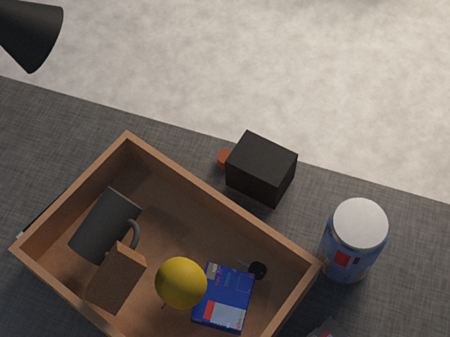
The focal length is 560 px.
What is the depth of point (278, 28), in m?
2.02
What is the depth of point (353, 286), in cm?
86.8
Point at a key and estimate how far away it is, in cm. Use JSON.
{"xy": [254, 268], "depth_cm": 87.9}
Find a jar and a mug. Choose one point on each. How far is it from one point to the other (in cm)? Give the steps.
Jar: pixel (353, 239), depth ~ 75.3 cm
Mug: pixel (106, 227), depth ~ 82.7 cm
Gap in the image plane ~ 34.5 cm
Depth gap = 82.7 - 75.3 = 7.4 cm
Straight-line distance = sqrt(gap in the image plane**2 + depth gap**2) = sqrt(34.5**2 + 7.4**2) = 35.3 cm
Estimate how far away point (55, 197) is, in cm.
95.2
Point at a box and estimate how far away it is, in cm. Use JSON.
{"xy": [260, 168], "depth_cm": 87.8}
